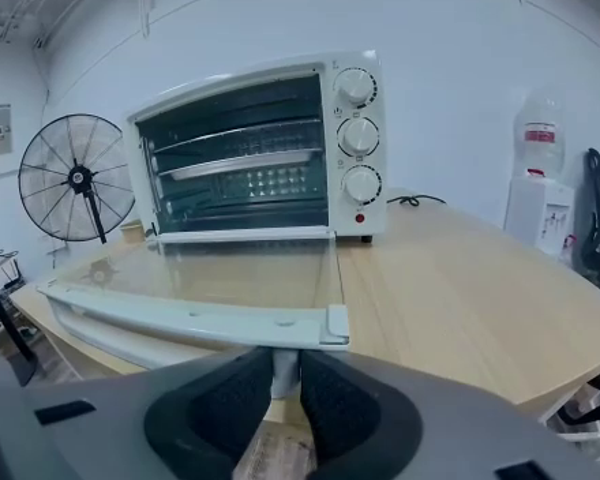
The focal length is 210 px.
which is deeper the surface at [419, 75] or the surface at [224, 132]
[A] the surface at [419, 75] [B] the surface at [224, 132]
[A]
Determine the distance from the surface at [251, 128] to the surface at [360, 107].
[A] 30.3 cm [B] 15.9 cm
[B]
Camera distance of the surface at [360, 107]?
[A] 22.8 cm [B] 39.9 cm [C] 13.0 cm [D] 69.9 cm
[A]
So how far away from us is the surface at [423, 251] in this picture?
[A] 27.9 cm [B] 78.4 cm [C] 131.5 cm [D] 46.8 cm
[A]
Tell me the distance from the viewpoint to the surface at [102, 141].
[A] 42.1 cm [B] 86.3 cm
[B]
Depth reading at the surface at [251, 128]?
[A] 134.5 cm [B] 28.5 cm [C] 62.0 cm
[B]
How far from the surface at [419, 75] is the surface at [453, 332]?
[A] 129.5 cm [B] 72.5 cm
[A]
